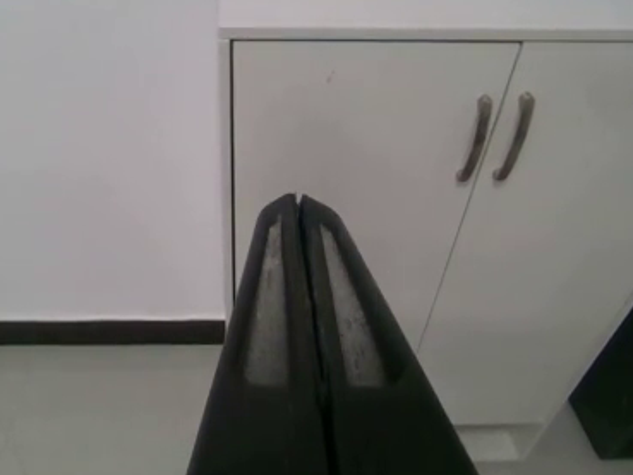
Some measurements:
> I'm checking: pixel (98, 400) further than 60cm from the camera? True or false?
True.
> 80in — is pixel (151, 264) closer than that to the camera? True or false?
True.
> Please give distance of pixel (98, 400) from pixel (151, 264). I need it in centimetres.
Straight line: 30.8cm.
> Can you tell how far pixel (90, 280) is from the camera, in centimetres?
I'd say 107.4cm.
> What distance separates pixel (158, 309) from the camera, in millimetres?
Depth: 1151mm.
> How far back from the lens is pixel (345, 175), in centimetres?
The depth is 60.3cm.
